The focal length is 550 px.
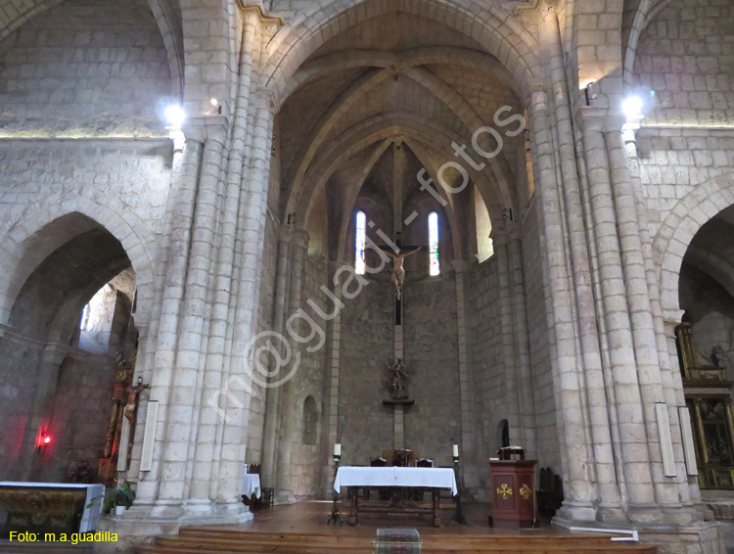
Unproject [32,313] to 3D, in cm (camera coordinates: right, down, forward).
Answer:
(-797, 87, 1313)

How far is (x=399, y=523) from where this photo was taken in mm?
9164

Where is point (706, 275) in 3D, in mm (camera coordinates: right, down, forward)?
(8652, -37, 14055)

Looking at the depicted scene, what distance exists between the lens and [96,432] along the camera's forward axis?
15.1 metres

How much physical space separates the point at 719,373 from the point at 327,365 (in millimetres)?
10606

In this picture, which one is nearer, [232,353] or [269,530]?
[269,530]

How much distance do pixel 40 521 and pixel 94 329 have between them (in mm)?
9660

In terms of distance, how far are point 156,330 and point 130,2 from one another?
790 cm

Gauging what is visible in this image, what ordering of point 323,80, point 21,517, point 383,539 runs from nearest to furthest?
1. point 383,539
2. point 21,517
3. point 323,80

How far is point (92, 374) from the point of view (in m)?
15.4

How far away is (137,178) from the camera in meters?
11.0

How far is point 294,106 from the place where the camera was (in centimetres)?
1545

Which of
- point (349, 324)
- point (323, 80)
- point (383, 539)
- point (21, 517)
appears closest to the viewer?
point (383, 539)

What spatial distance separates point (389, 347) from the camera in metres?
18.8

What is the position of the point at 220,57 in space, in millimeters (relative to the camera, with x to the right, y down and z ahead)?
(-2710, -4070, 10203)

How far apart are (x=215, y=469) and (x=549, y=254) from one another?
6438mm

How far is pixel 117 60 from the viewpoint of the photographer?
40.1 ft

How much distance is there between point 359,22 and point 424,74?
345 cm

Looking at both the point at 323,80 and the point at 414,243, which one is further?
the point at 414,243

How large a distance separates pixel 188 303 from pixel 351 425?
991 cm

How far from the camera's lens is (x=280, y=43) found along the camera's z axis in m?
11.2

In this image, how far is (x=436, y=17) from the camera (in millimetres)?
12164

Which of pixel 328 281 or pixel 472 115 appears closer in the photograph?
pixel 472 115
